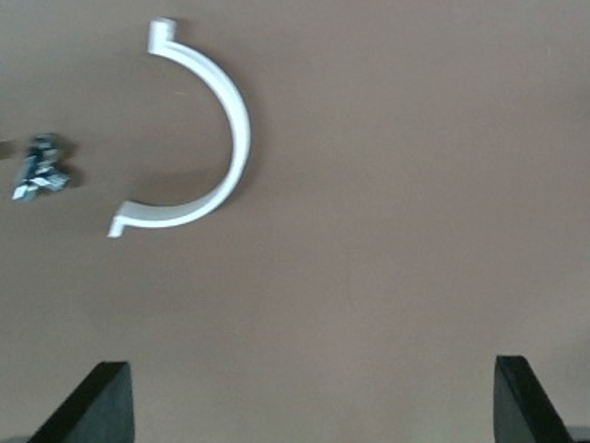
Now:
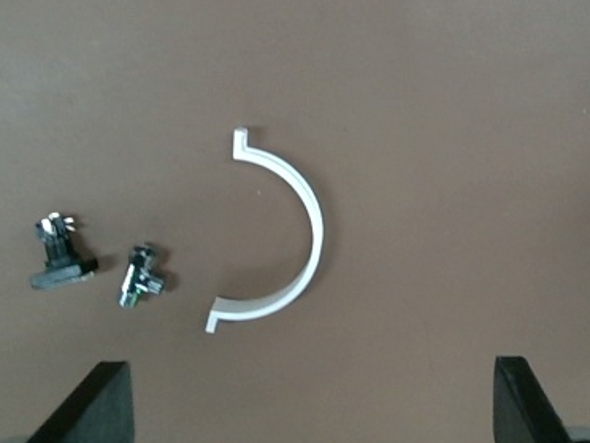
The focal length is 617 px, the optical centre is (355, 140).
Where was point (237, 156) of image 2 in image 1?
[156, 51]
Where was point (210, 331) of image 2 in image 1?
[115, 235]
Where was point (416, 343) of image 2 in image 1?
[335, 269]
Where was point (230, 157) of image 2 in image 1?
[149, 51]
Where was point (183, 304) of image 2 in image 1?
[87, 202]
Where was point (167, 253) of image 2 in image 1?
[72, 147]
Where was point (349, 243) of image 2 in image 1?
[275, 159]
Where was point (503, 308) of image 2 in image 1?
[430, 244]
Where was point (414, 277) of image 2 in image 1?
[341, 202]
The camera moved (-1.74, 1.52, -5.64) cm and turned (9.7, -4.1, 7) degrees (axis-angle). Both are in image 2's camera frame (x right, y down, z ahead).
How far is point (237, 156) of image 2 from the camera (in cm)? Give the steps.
Same point in image 1: (156, 51)
Lens distortion: small
Without the rotation = (156, 51) rotated by (-9.7, 4.1, -7) degrees = (202, 178)
Disparity in x = 202 - 237 = -35 px
Pixels from centre = 202 - 355 = -153 px
Depth = (focal length * move right - pixels from centre * move ahead) / disparity = (617 * (-1.74) - (-153) * (-5.64)) / (-35) = (-1073.58 - 862.92) / (-35) = -1936.5 / (-35) = 55.3 cm
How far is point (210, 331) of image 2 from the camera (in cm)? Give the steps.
Same point in image 1: (115, 235)
Lens distortion: small
Without the rotation = (115, 235) rotated by (-9.7, 4.1, -7) degrees = (175, 369)
Disparity in y = 369 - 331 = 38 px
Pixels from centre = 369 - 140 = 229 px
Depth = (focal length * move down - pixels from centre * move ahead) / disparity = (617 * 1.52 - 229 * (-5.64)) / 38 = (937.84 - (-1291.56)) / 38 = 2229.4 / 38 = 58.7 cm
